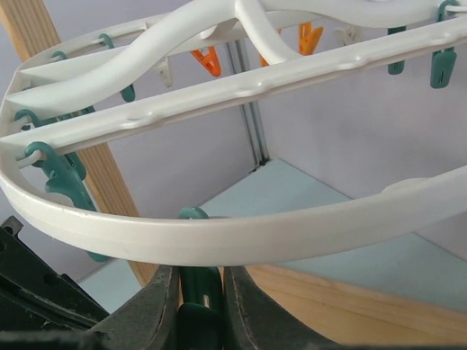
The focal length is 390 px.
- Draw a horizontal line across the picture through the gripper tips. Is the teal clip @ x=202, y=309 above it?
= no
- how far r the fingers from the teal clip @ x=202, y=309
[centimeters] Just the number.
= 3.7
